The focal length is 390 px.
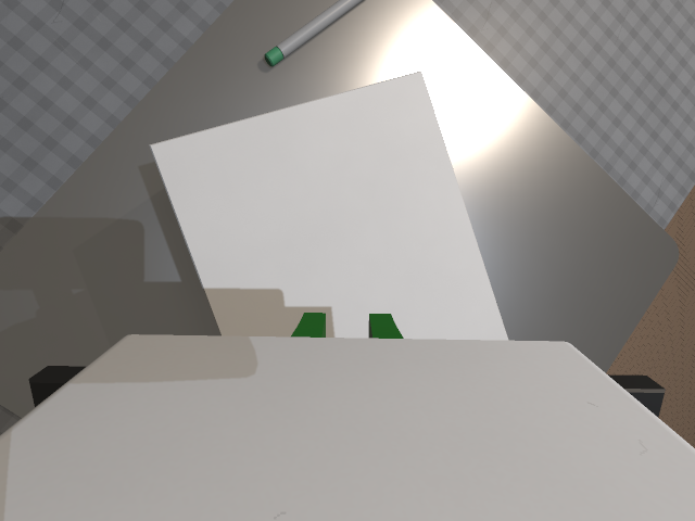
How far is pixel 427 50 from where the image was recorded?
0.318m

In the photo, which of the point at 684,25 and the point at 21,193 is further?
the point at 684,25

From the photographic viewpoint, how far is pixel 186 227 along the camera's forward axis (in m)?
0.207

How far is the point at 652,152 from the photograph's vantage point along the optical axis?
36.2 centimetres

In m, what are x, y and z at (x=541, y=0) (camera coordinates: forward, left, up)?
(0.339, -0.168, 0.225)

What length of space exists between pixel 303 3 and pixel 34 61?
0.190 m

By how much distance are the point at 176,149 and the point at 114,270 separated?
11.7cm

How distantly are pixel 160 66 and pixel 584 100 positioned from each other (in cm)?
35.0

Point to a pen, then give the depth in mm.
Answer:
(308, 30), 289 mm

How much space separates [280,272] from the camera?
0.217m

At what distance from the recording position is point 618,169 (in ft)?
1.164

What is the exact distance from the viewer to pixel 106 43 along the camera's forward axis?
0.271m

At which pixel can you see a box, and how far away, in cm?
[331, 218], 22.3 cm

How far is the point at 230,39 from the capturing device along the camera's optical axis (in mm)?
287

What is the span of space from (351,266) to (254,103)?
6.05 inches

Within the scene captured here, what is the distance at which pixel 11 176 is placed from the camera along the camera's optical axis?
0.260m

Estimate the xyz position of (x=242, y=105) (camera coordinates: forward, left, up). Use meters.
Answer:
(0.289, 0.077, 0.114)

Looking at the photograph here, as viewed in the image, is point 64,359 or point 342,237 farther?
point 64,359

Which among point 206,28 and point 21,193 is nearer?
point 21,193
